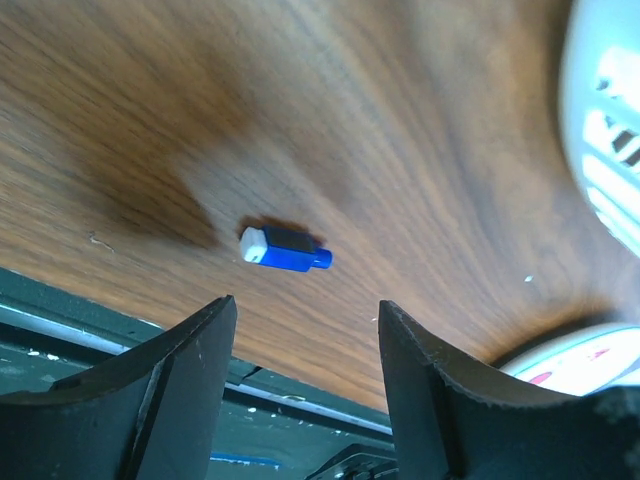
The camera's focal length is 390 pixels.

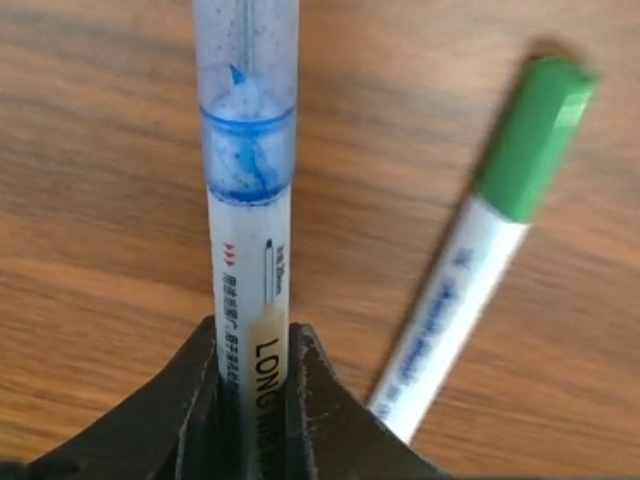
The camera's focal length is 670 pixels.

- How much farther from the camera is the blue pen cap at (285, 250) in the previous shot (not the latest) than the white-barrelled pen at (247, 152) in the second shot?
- 73 millimeters.
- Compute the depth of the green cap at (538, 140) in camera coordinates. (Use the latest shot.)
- 127 millimeters.
